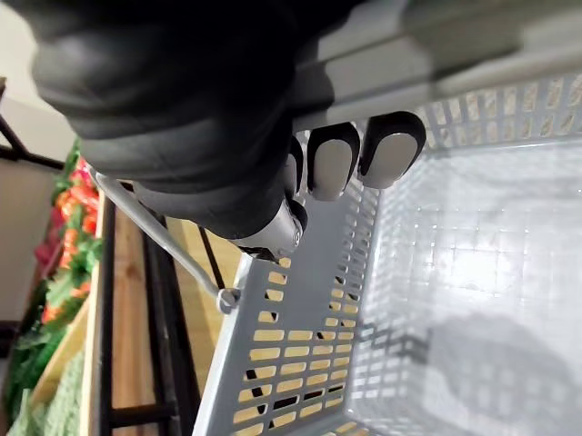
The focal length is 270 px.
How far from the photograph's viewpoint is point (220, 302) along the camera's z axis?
0.536ft

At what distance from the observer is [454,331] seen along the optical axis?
25.5 centimetres

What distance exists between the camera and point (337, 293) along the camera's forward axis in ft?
0.920

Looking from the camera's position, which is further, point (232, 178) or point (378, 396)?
point (378, 396)

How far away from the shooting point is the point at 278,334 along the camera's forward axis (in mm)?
223

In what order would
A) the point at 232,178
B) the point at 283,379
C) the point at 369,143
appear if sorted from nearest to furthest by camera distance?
the point at 232,178 → the point at 369,143 → the point at 283,379

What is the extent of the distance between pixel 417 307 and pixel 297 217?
8.78 inches

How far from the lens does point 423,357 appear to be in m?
0.264

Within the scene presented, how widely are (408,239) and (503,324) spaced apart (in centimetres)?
11.0

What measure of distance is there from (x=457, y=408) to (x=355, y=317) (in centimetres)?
11.5

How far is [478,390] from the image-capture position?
9.14 inches

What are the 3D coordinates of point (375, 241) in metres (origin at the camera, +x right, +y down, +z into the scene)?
(0.107, 0.015, 0.320)

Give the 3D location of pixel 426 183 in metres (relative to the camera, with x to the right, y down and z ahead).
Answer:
(0.157, -0.049, 0.302)

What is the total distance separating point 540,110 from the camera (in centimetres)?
22.5

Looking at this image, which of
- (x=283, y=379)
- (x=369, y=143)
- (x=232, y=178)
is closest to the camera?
(x=232, y=178)

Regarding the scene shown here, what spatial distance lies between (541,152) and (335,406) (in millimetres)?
308

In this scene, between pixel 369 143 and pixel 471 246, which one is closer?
pixel 369 143

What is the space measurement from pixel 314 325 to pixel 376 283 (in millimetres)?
99

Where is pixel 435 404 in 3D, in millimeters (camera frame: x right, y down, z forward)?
(136, 159, 247)

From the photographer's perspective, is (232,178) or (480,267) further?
(480,267)

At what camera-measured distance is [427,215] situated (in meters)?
0.294

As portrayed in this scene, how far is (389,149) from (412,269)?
230 mm

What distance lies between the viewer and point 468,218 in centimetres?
27.0
